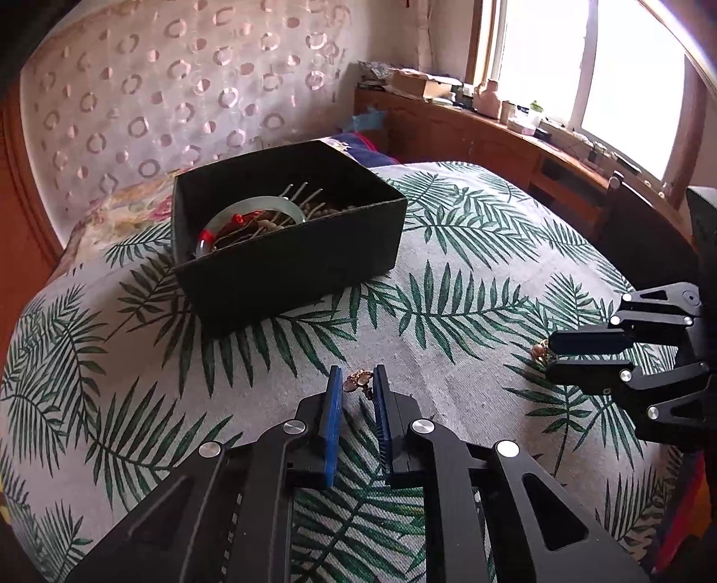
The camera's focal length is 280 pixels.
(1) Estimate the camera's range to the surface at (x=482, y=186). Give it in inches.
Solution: That's 12.1 inches.
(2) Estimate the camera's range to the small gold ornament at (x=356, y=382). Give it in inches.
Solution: That's 5.0 inches.
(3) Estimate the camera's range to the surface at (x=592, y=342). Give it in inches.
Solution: That's 4.8 inches.
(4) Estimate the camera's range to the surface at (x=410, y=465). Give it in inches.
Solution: That's 2.6 inches.
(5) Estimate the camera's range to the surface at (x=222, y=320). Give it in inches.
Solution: That's 5.3 inches.
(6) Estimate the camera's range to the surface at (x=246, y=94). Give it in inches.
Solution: That's 51.8 inches.
